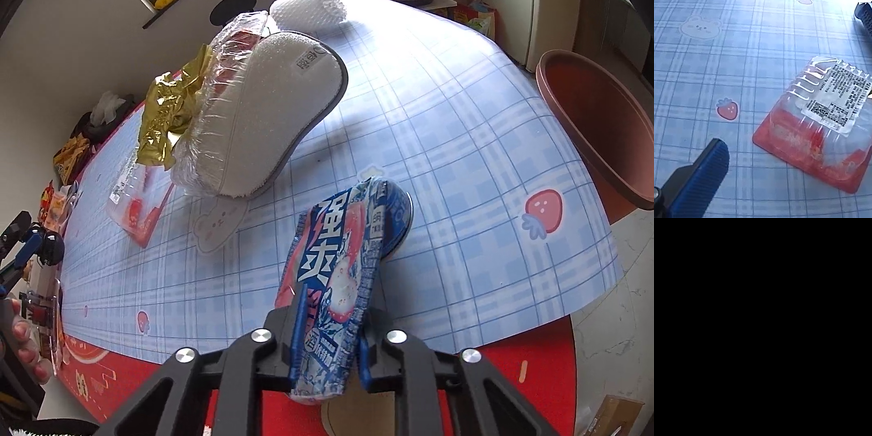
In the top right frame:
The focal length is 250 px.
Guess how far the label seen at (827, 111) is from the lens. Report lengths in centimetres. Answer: 24.2 centimetres
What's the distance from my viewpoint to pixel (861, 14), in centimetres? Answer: 37.3 centimetres
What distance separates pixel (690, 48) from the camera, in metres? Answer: 0.344 metres
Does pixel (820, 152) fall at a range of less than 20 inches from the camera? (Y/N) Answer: Y
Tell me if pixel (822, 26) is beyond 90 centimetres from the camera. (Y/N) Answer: N
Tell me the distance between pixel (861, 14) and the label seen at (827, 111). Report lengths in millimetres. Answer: 227 millimetres
